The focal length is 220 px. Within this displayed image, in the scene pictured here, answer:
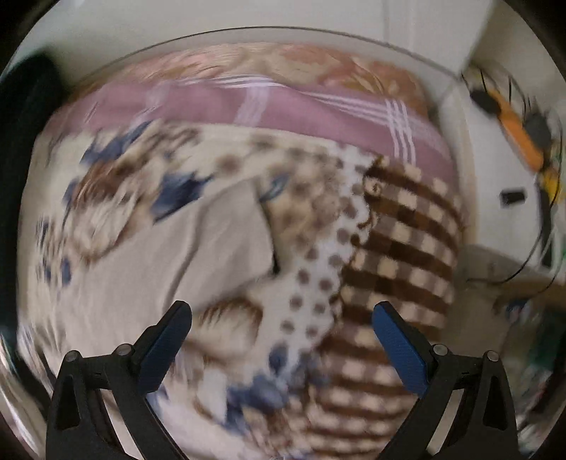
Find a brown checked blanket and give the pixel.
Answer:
[399,254]

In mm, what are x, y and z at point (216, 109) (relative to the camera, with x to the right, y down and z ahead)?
(-61, -123, 173)

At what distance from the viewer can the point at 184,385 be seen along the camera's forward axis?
12.3cm

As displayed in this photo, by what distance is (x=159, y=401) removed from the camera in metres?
0.122

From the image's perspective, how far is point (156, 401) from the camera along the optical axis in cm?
12.2

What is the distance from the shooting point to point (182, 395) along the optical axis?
0.122m

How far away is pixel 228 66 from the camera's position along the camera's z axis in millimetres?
223

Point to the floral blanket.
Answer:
[116, 183]

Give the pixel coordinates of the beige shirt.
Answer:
[198,248]

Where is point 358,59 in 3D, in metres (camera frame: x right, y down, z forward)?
(0.113, -0.262, 0.220)

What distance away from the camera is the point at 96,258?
0.449 feet

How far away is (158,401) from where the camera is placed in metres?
0.122

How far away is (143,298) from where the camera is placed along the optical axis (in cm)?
13.0
